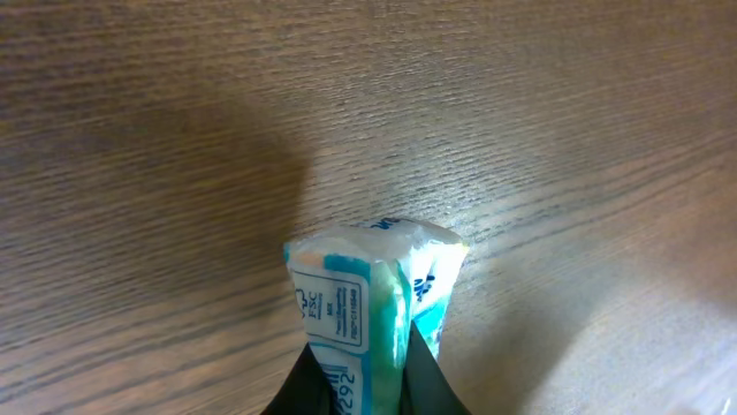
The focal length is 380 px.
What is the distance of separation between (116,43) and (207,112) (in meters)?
0.03

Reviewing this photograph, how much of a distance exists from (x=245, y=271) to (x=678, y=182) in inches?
9.78

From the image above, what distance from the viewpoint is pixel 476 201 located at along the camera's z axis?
15.7 centimetres

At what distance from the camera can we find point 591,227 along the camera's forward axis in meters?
0.20

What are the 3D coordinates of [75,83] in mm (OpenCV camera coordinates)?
(-72, -31, 91)

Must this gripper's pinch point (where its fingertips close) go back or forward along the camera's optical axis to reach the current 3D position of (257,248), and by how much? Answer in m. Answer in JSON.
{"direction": "forward", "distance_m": 0.028}

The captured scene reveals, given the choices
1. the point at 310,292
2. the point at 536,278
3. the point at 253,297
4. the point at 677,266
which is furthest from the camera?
the point at 677,266

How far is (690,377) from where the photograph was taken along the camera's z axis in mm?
326

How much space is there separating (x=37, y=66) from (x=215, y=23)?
42 mm

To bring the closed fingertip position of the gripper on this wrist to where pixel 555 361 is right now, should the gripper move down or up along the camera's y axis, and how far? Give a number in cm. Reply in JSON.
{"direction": "down", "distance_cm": 5.8}

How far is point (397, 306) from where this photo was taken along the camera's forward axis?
0.06 meters

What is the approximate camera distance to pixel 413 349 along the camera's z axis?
7.5cm

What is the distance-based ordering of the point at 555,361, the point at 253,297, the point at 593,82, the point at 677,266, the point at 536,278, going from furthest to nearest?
the point at 677,266, the point at 555,361, the point at 536,278, the point at 593,82, the point at 253,297

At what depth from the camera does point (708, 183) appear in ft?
0.78

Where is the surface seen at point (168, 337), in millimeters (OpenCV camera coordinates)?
(-65, 41, 120)

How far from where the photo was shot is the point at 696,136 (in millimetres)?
214

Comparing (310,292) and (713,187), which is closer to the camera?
(310,292)

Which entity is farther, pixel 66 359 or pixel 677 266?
pixel 677 266

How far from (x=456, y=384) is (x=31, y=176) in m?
0.19

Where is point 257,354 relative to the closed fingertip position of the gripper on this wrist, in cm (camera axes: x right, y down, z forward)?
(-4.0, 1.9, 4.0)

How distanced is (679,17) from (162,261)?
0.800 feet

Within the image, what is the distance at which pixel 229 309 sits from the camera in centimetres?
12.5

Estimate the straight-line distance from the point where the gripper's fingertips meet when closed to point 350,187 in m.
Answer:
0.06

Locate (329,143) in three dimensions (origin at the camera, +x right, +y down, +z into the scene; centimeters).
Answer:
(-1.3, -2.1, 12.3)

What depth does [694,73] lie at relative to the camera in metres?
0.20

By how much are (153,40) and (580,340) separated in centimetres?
25.9

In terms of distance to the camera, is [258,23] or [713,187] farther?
[713,187]
